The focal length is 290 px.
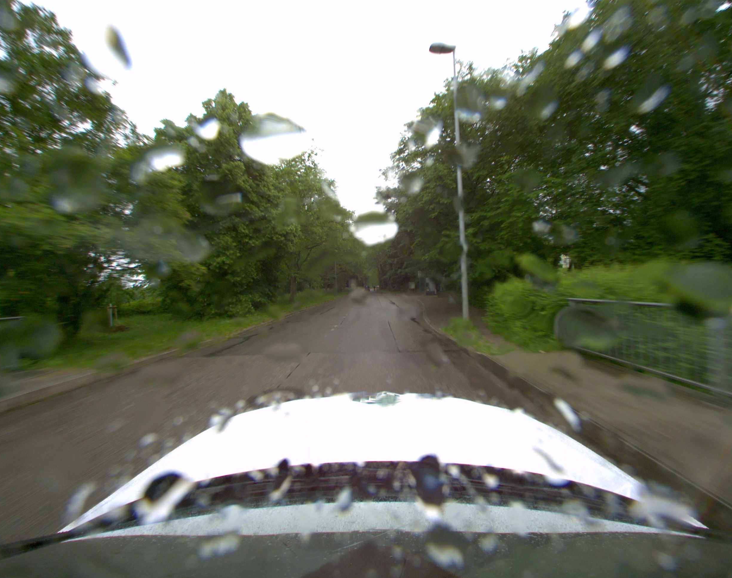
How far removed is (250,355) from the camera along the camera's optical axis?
7.15 m

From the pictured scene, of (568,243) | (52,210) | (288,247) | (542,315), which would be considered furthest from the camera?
(288,247)

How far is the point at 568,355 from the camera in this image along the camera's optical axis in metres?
5.07

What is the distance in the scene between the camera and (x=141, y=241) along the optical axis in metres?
7.23

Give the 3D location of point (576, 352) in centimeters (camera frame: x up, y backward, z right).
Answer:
(-112, -510, 377)

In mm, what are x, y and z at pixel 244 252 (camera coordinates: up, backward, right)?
(2073, -16488, -6927)

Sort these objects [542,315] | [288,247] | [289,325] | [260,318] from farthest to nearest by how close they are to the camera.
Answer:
[288,247], [260,318], [289,325], [542,315]

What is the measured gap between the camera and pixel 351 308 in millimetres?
20585

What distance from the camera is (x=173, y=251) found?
8.54 metres

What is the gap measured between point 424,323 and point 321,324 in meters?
4.36

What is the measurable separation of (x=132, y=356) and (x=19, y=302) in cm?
234

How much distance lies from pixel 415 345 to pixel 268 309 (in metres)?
12.7

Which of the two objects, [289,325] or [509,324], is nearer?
[509,324]

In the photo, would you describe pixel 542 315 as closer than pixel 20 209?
Yes

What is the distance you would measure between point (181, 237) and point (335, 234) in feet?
51.4

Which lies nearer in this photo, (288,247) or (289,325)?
(289,325)

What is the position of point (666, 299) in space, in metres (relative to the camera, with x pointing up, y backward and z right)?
(-0.16, -4.55, 4.85)

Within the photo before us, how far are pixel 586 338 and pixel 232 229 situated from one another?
1635 centimetres

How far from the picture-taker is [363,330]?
10.3m

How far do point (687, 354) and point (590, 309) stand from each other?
135cm

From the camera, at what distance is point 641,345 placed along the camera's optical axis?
12.4ft

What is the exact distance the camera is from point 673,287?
4.75 metres

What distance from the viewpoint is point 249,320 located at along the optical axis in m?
13.7
